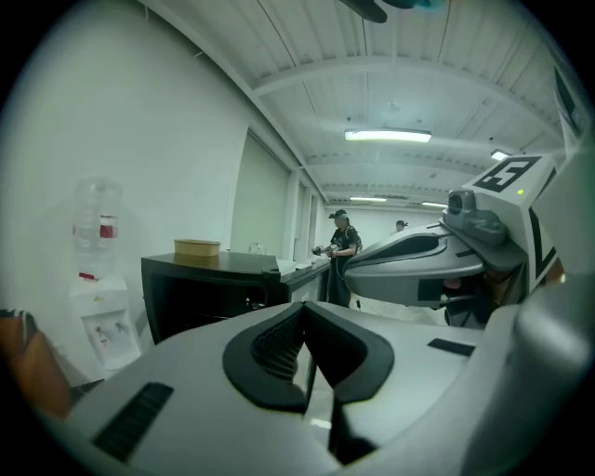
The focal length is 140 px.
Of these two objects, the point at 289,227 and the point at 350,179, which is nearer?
the point at 289,227

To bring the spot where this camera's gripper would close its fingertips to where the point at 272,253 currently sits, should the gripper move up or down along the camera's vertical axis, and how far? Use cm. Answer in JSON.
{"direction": "down", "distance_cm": 26.9}

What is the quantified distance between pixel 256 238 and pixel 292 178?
164.2 centimetres

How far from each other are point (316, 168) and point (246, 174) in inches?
80.97

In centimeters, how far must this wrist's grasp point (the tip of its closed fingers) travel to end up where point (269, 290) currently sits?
20.3

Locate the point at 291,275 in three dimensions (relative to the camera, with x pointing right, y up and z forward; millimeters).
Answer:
(-20, -97, 333)

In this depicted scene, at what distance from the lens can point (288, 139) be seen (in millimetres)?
2019

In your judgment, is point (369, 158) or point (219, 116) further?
point (369, 158)

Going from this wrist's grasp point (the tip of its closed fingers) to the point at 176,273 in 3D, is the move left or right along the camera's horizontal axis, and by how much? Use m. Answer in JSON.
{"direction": "left", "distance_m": 0.307}

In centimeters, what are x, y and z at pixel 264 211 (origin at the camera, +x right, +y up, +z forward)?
(-56.1, 39.1, 219.3)

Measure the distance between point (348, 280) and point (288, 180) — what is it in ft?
10.131

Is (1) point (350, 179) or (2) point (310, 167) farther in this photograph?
(1) point (350, 179)

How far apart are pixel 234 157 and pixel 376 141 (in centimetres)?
225.9

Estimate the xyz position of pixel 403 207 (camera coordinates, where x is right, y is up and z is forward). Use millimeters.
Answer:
(3289, 892, 3831)

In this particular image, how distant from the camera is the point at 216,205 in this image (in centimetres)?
118.9

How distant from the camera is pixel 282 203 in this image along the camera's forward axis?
9.010 ft

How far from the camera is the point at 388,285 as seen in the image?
8.3cm

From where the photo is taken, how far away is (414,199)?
3496 millimetres

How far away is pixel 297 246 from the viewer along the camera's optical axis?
11.964 ft

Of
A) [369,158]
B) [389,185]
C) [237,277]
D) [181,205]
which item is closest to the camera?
[237,277]

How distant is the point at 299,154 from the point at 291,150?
0.211 meters

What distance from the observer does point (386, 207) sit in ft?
13.204

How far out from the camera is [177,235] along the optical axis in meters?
0.862

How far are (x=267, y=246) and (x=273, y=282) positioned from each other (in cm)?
212.6

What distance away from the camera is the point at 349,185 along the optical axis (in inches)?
155.90

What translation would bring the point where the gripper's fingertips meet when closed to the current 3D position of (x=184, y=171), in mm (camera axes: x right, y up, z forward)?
(-902, 554, 744)

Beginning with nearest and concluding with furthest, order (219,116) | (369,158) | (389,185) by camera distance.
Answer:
1. (219,116)
2. (369,158)
3. (389,185)
